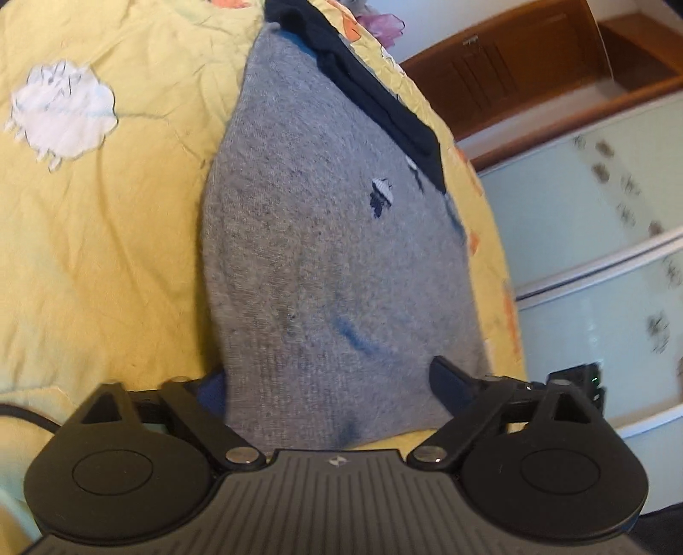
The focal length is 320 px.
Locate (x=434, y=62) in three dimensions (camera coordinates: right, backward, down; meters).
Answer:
(0.761, -1.970, -1.722)

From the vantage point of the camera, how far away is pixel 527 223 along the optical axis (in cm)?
125.0

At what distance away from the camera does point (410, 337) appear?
27.2 cm

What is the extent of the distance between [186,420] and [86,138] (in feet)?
0.448

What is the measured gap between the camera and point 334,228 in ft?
0.768

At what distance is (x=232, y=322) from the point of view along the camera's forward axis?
0.461 ft

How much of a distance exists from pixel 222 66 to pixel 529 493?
28.2 cm

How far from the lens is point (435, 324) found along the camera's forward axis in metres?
0.327

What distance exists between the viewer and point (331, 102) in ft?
0.978

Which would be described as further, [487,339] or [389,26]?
[389,26]

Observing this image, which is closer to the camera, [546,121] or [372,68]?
[372,68]

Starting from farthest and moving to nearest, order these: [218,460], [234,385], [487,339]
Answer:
[487,339] > [234,385] > [218,460]

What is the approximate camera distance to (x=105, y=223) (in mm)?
109

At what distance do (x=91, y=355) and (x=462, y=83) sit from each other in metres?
2.834

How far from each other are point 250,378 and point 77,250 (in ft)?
0.314

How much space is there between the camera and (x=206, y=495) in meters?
0.046

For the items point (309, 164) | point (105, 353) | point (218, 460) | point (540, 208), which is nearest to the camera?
point (218, 460)

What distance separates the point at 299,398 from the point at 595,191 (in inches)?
60.16

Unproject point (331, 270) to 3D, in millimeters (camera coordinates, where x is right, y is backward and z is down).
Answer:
(-3, -216, -9)

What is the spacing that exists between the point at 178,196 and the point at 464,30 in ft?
8.615

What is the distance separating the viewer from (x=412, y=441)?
234 millimetres

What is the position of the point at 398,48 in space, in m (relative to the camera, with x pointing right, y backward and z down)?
(0.477, -1.929, -1.800)
